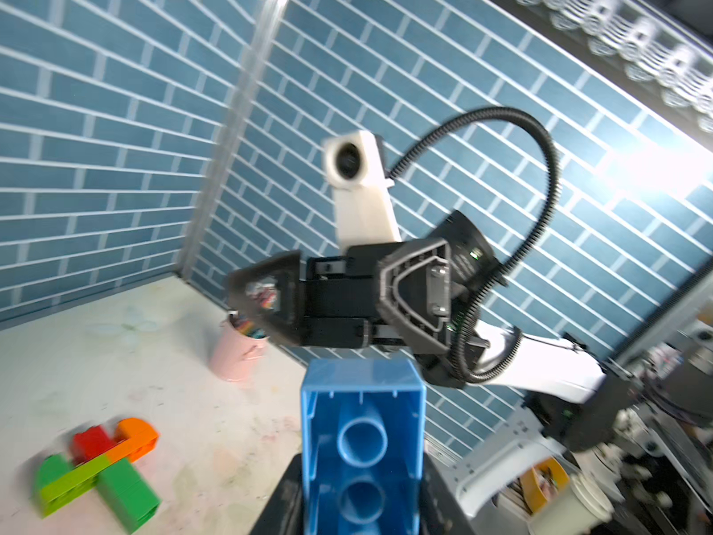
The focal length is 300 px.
**how far between pixel (278, 477) and pixel (255, 135)
I need it in mm. Just the number.**
713

**Figure out whether pixel (449, 415) or pixel (517, 54) is nearer the camera.**
pixel (517, 54)

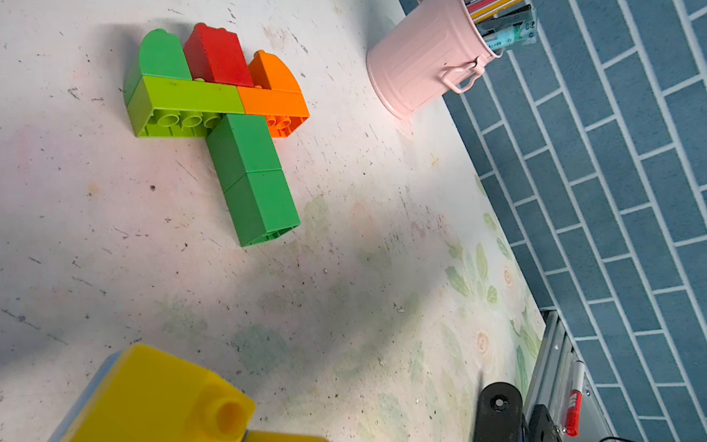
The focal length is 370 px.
**how far between pixel (419, 112) and pixel (546, 52)
I need it in mm. Just the number.**
211

**Figure out whether pixel (429, 48) or pixel (609, 81) is nearer the camera.**
pixel (429, 48)

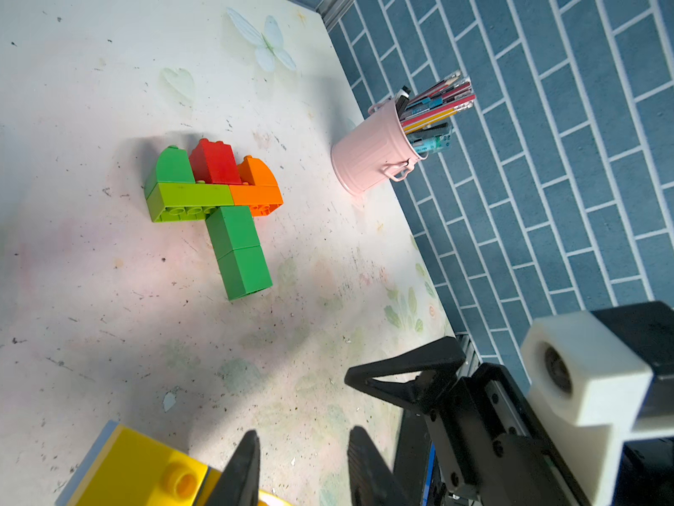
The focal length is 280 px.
**how far between pixel (235, 428) and pixel (219, 337)
I need it in mm. Just the number.**
75

**Figure out whether pixel (434, 38) or pixel (235, 428) is nearer the camera.**
pixel (235, 428)

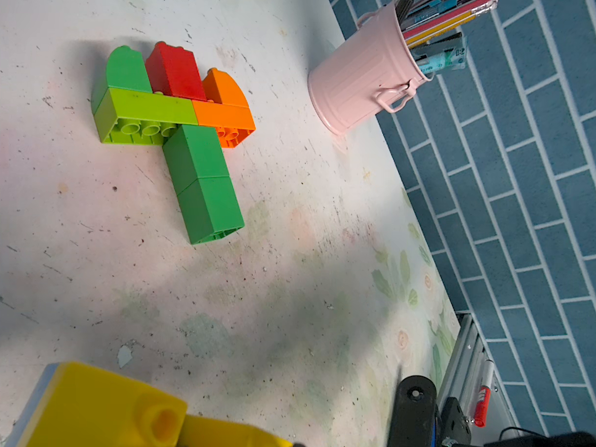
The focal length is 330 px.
**how far between pixel (131, 183) and pixel (320, 52)
I need it in mm. Just the number.**
384

**Figure out whether pixel (301, 28) or pixel (165, 360) is nearer the camera.**
pixel (165, 360)

